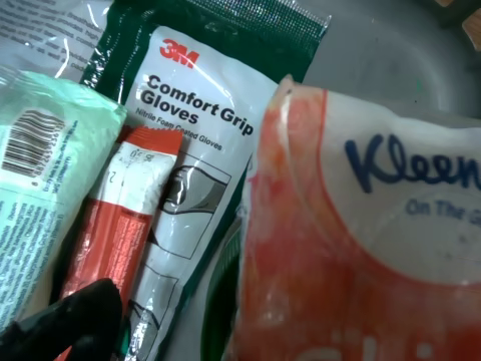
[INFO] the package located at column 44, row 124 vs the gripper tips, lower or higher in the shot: higher
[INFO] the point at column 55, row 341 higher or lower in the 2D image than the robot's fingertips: lower
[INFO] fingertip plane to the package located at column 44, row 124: 4 cm
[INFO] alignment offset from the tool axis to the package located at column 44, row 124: 8 cm to the left, 4 cm up
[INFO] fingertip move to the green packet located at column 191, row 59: 4 cm to the left, 6 cm up, 8 cm forward
